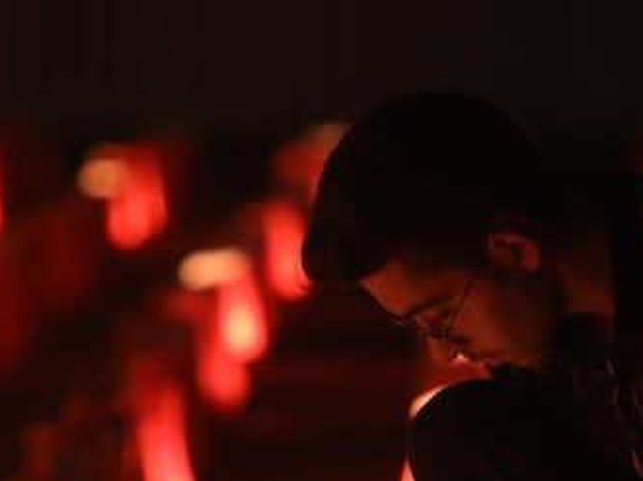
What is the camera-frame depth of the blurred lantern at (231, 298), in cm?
1210.2
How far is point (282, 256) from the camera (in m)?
14.027
